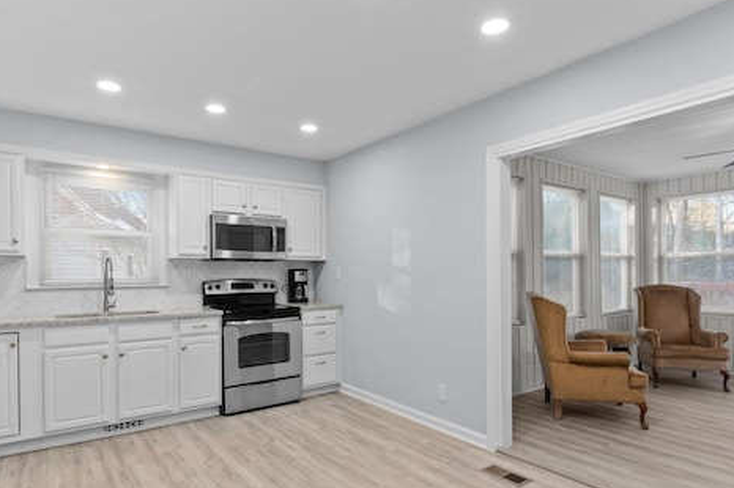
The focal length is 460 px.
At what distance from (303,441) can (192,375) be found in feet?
3.89

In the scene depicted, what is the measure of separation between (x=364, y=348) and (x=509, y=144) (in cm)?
243

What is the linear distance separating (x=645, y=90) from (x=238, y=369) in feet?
12.1

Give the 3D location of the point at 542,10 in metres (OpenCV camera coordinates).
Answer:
(0.87, -1.15, 2.35)

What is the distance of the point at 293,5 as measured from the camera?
7.51ft

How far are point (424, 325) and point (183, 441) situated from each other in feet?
6.94

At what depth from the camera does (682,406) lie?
4369mm

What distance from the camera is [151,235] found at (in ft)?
14.4

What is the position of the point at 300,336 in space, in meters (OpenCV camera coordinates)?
(-0.67, 0.93, 4.60)

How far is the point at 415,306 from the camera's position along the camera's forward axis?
404cm

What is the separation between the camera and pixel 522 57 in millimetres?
2842

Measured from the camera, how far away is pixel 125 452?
3.26m

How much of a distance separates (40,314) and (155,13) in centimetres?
273

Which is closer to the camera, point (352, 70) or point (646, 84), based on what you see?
point (646, 84)

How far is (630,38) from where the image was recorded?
2607 mm

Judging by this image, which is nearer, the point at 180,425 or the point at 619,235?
the point at 180,425

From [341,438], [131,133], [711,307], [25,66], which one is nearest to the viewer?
[25,66]

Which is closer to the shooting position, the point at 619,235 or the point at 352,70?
the point at 352,70

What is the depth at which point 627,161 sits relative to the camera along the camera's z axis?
5325 mm

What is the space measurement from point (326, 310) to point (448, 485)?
95.7 inches

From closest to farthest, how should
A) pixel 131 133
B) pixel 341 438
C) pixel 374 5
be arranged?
1. pixel 374 5
2. pixel 341 438
3. pixel 131 133

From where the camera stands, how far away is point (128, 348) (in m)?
3.65

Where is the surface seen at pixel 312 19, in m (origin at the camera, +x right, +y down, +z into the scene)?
(-0.28, -1.15, 2.42)
